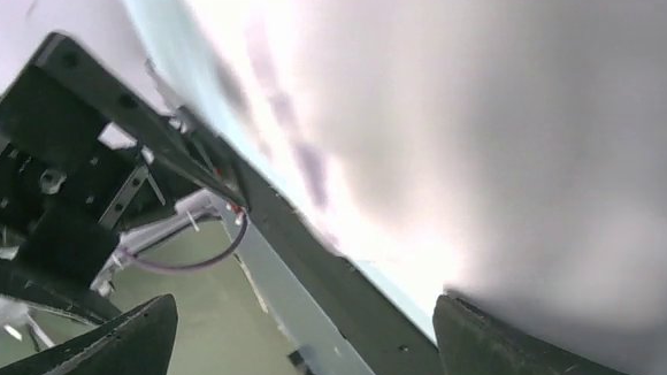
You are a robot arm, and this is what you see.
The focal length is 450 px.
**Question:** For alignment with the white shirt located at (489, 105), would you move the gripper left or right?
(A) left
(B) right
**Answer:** B

